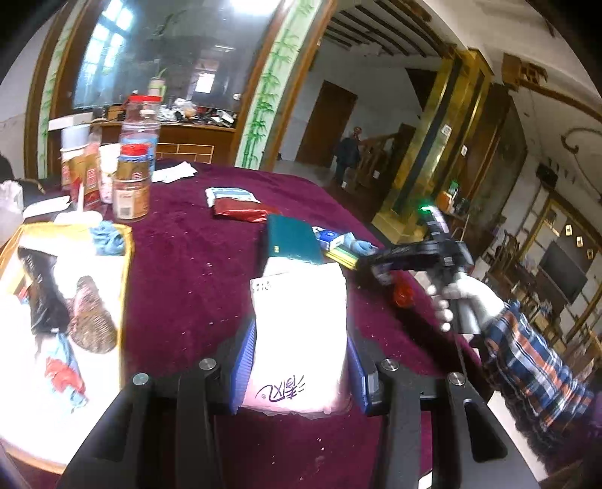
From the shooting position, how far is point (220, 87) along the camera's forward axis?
3.326ft

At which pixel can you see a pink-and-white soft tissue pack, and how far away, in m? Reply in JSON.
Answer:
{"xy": [299, 335], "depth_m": 0.108}

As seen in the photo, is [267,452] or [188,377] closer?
[188,377]

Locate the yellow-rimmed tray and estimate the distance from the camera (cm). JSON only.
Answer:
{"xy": [126, 271], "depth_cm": 21.0}

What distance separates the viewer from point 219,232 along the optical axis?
1.340 ft

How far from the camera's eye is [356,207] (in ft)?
9.80

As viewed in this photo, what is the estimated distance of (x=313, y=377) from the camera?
0.10 meters

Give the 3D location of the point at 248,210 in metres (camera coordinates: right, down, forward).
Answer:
(-0.102, -0.101, 0.468)

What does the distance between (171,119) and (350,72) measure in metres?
4.69

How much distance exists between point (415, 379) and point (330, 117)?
5355 mm

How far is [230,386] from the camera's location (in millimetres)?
69

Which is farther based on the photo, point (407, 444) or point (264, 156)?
point (264, 156)

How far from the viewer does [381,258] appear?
1.085 feet

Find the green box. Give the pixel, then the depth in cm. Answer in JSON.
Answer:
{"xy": [291, 241], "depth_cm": 35.7}

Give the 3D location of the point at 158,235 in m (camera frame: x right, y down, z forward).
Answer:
(-0.236, -0.041, 0.342)

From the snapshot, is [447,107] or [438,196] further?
[438,196]

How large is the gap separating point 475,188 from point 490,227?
114.5 centimetres

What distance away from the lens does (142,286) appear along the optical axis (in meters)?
0.25

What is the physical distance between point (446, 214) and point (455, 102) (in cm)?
124.7

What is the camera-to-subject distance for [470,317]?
24.5 cm
